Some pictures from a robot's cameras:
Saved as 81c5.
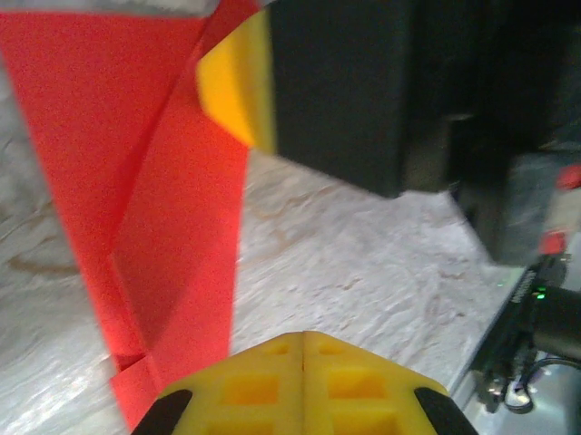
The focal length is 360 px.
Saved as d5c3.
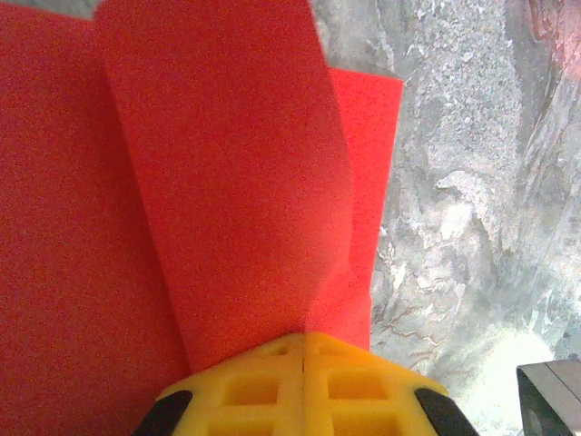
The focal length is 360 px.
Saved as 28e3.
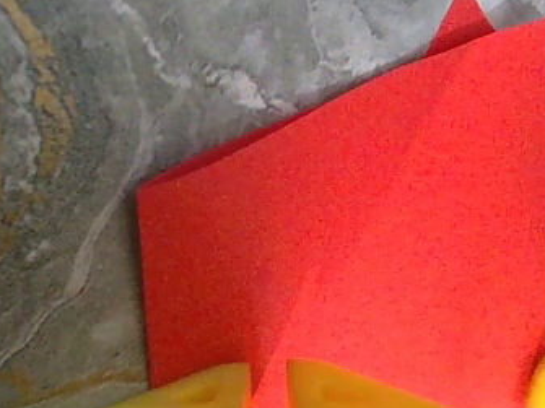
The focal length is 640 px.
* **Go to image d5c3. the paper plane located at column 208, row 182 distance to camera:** 2 inches.
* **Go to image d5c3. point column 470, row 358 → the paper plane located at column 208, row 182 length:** 8 inches.
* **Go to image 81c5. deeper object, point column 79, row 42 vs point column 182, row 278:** Point column 182, row 278.
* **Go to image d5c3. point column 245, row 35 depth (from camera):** 2 inches.
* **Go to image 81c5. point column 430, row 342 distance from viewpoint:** 9 inches.
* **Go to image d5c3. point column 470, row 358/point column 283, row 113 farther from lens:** Point column 470, row 358.
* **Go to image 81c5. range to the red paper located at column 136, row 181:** 4 inches.
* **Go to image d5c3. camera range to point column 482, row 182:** 6 inches.
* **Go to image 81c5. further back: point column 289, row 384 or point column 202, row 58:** Point column 202, row 58.
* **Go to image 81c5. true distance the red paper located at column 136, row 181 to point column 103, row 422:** 3 inches.
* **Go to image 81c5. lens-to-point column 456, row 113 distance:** 3 inches.
